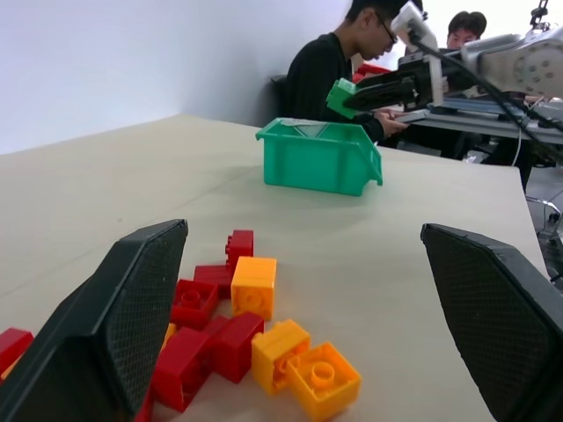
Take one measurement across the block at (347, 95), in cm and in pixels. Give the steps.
Physical span ≈ 4.2 cm
Opposite edges: (338, 113), (354, 85)
Apparent span = √((354 - 338)² + (113 - 85)²) = 32 px
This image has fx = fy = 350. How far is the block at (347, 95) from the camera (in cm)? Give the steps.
Depth = focal length · physical span / apparent span = 350 · 4.2 / 32 = 45.9 cm
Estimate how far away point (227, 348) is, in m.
0.19
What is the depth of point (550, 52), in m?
0.33
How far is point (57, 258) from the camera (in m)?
0.31
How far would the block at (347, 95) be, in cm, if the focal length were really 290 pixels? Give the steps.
Depth = focal length · physical span / apparent span = 290 · 4.2 / 32 = 38.1 cm
